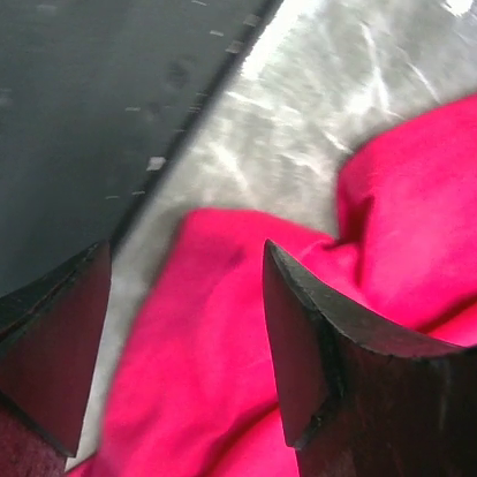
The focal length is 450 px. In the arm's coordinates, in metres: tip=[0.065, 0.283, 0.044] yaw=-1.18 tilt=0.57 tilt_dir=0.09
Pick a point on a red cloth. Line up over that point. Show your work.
Red cloth: at (446, 247)
Where the gripper would land: (171, 213)
Offset right in the picture ~ 0.126 m
Offset up in the picture ~ -0.024 m
Picture right, in the arm's axes = (cos(yaw), sin(yaw)) = (cos(-1.18), sin(-1.18)) = (0.381, -0.925)
Picture up, in the arm's axes = (-sin(yaw), cos(yaw)) = (0.925, 0.381)
Move = offset right * picture right + offset up * picture up = 0.126 * (0.381, -0.925) + (-0.024) * (0.925, 0.381) = (0.026, -0.126) m
New position = tip + move = (0.065, 0.283) + (0.026, -0.126) = (0.091, 0.157) m
Distance to move = sqrt(0.026**2 + (-0.126)**2) = 0.129 m
Lined up already (within 0.02 m)? 0.129 >= 0.02, so no
